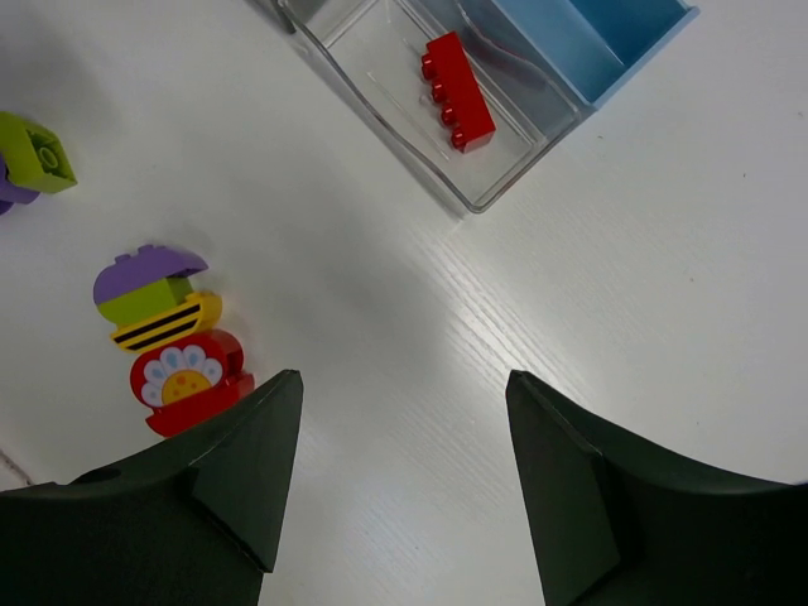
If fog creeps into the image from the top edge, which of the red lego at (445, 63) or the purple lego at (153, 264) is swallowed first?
the red lego
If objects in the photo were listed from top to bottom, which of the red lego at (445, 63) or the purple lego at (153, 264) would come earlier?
the red lego
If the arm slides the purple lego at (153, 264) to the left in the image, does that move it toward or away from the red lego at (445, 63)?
away from
